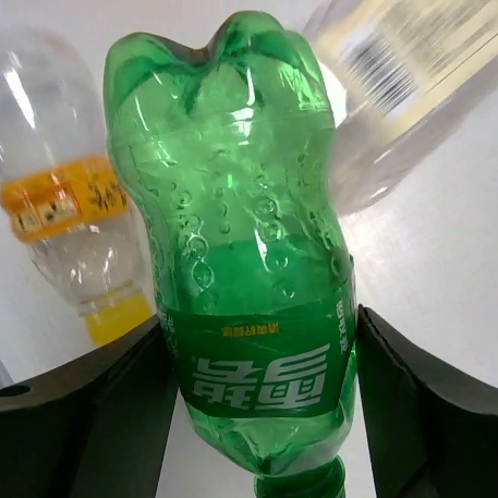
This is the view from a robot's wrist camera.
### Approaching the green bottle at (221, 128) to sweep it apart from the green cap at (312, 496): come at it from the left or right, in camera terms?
Right

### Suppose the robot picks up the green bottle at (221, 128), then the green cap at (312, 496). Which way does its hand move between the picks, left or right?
Right

